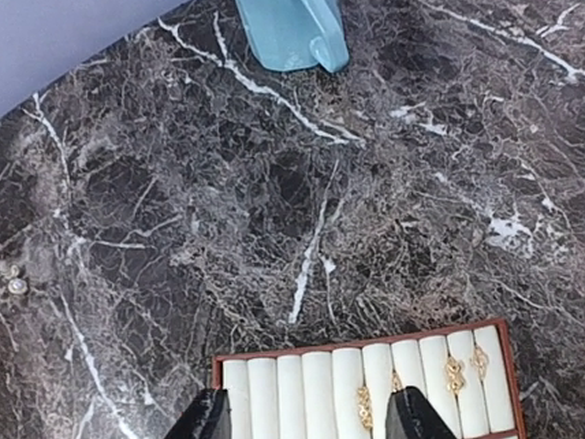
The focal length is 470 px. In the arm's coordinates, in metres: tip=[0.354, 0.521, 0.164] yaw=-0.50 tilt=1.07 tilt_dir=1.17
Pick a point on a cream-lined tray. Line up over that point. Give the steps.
Cream-lined tray: at (309, 406)
Where the gripper would land: (356, 436)
Gap right in the image ≈ -0.023 m
Gap up in the image ≈ 0.016 m
Image right, in the arm's axes = (cos(yaw), sin(yaw)) = (cos(-0.50), sin(-0.50)) = (0.878, -0.479)
Image up, in the arm's axes = (-sin(yaw), cos(yaw)) = (0.479, 0.878)
Move = gap right · image right + gap up · image up = -0.023 · (0.878, -0.479) + 0.016 · (0.479, 0.878) = (-0.013, 0.025) m
New position = tip + move = (0.354, 0.521) + (-0.013, 0.025) = (0.341, 0.546) m
Distance to move = √((-0.013)² + 0.025²) = 0.028 m
Lined up before the move (within 0.02 m)? 0.028 ≥ 0.02, so no
